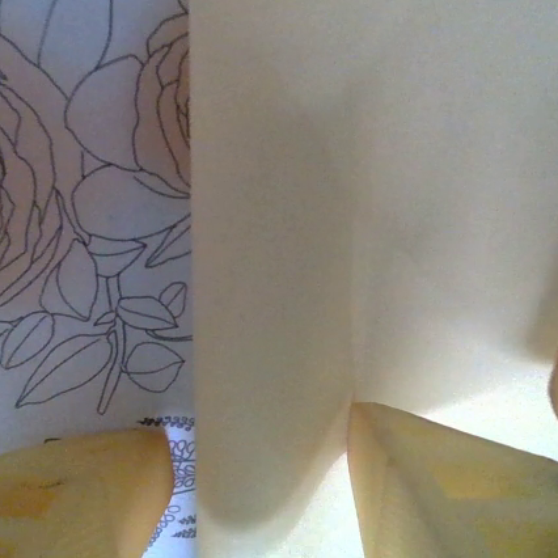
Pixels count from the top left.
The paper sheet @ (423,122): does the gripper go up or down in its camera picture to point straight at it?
Up
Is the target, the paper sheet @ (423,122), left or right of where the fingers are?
Right
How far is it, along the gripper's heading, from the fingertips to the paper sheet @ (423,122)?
Around 0.2 inches
